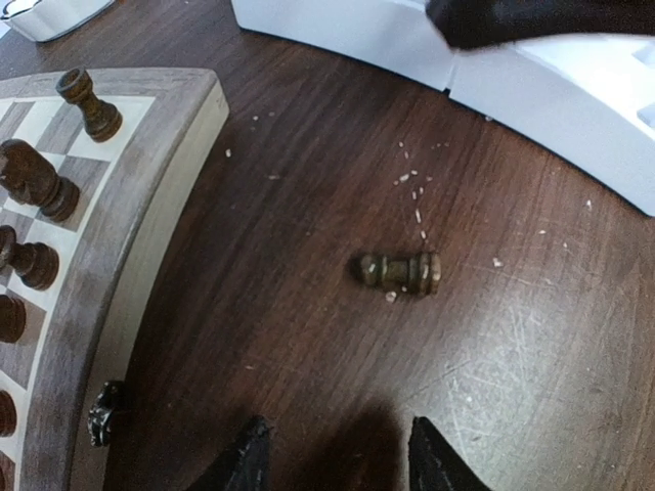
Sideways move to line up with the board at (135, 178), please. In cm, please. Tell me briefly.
I'd say 7.4 cm left.
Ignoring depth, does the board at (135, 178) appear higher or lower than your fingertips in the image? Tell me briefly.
The board at (135, 178) is higher in the image.
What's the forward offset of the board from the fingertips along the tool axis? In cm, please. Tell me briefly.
The board: 4.6 cm.
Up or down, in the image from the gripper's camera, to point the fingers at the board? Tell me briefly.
Shift up.
